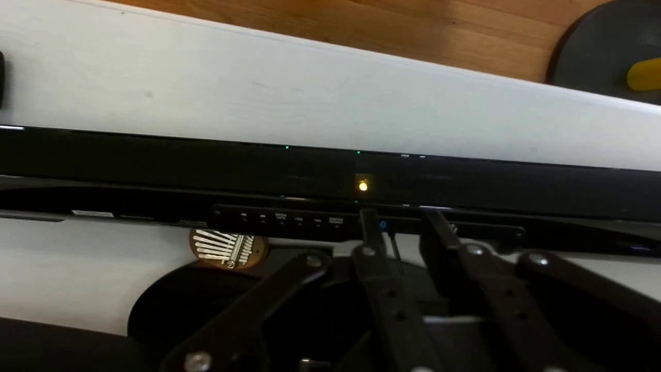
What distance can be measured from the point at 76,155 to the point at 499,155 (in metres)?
0.346

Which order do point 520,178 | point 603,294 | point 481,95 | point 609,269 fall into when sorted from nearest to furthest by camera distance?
point 603,294 < point 520,178 < point 481,95 < point 609,269

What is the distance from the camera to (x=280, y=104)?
33.6cm

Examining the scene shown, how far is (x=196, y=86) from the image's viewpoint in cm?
33.6

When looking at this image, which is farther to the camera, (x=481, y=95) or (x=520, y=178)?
(x=481, y=95)

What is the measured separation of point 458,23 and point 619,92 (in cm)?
40.2

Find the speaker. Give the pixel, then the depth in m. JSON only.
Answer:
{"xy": [197, 161], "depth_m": 0.286}

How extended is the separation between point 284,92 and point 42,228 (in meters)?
0.272

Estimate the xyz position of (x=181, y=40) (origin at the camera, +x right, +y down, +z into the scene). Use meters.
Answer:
(-0.131, -0.128, 0.328)

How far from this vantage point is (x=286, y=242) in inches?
14.08

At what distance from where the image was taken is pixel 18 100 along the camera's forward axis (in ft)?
1.135

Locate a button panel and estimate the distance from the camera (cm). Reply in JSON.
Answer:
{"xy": [289, 219], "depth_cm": 26.5}

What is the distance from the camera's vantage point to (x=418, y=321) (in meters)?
0.087

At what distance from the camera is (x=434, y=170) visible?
286 mm

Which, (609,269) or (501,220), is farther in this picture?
(609,269)

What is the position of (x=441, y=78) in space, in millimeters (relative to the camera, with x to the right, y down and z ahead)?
(94, -94, 325)

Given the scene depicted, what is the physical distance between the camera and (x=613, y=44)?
861 mm

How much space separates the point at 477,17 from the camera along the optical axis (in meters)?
0.889

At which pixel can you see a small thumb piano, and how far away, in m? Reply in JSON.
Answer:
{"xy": [227, 249], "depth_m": 0.331}

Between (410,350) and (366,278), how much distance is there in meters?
0.032
